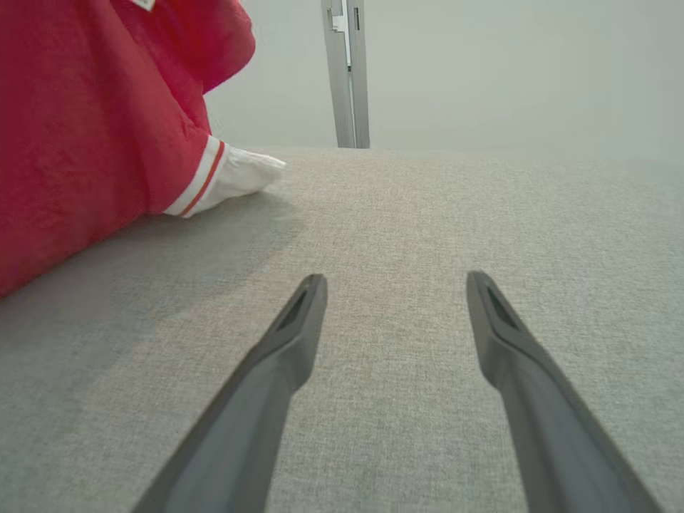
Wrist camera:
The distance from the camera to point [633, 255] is 9.3 inches.
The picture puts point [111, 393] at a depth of 7.8 inches.
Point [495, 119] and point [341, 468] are 28.4 inches apart.
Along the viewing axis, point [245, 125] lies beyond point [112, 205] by 21.8 inches.
